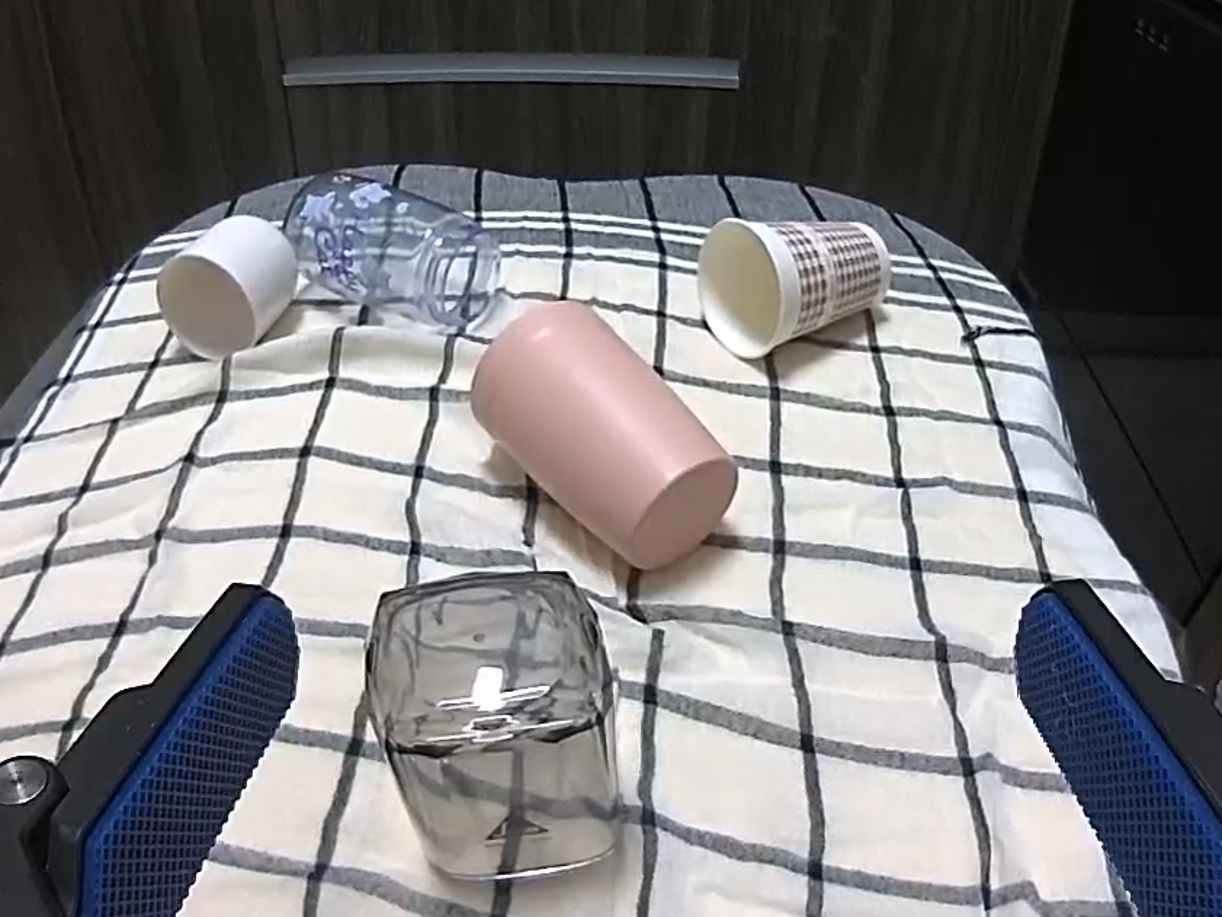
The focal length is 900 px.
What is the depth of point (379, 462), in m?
0.408
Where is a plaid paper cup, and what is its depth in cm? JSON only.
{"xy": [792, 281], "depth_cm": 45.0}
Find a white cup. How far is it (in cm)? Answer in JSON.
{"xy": [225, 285], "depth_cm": 43.5}
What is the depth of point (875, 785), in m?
0.278
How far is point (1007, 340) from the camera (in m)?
0.509
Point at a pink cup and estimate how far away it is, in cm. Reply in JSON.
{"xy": [608, 433], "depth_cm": 35.0}
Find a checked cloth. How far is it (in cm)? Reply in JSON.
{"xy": [789, 794], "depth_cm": 27.6}
